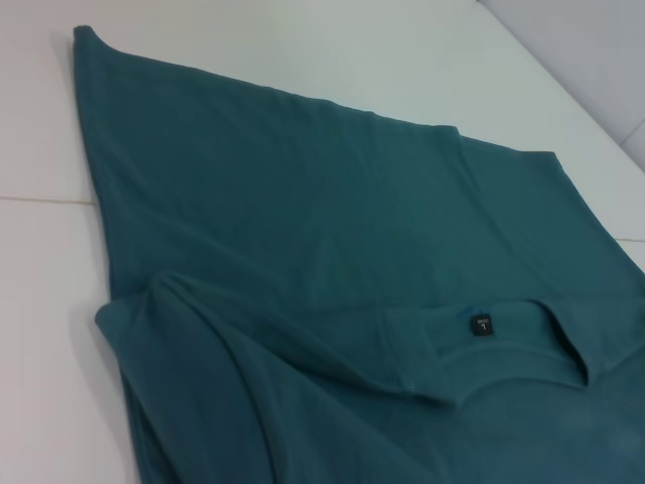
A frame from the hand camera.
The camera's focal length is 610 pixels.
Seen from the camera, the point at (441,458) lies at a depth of 32.6 cm.
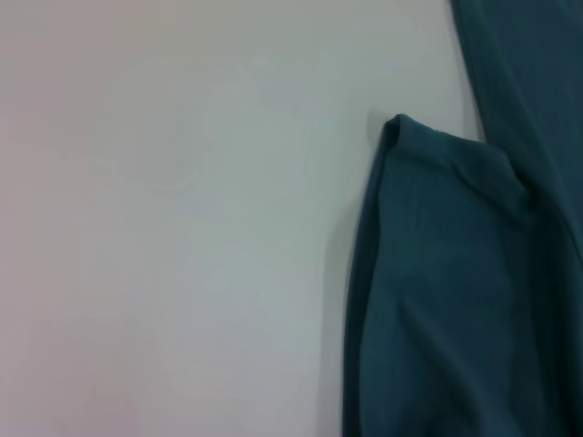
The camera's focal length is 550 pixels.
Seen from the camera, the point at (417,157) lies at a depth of 26.6 cm.
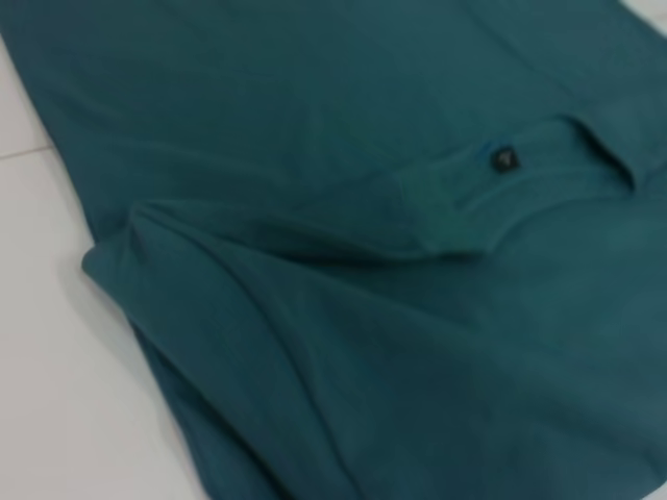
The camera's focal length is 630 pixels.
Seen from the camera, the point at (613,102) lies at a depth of 47.2 cm.
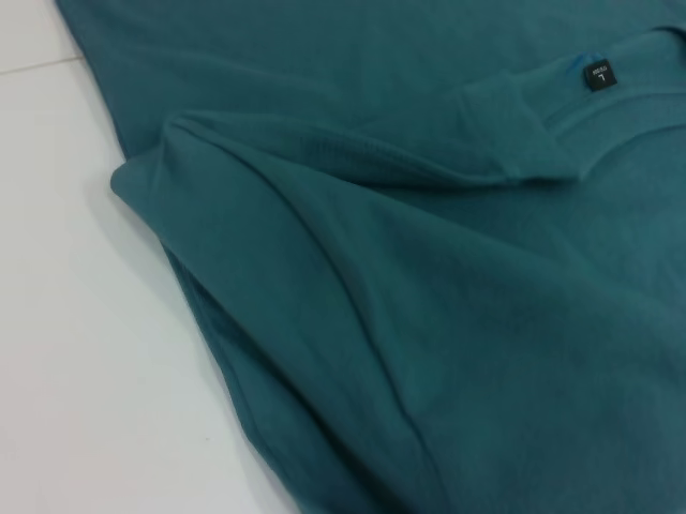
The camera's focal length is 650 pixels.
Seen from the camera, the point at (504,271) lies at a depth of 24.6 cm.
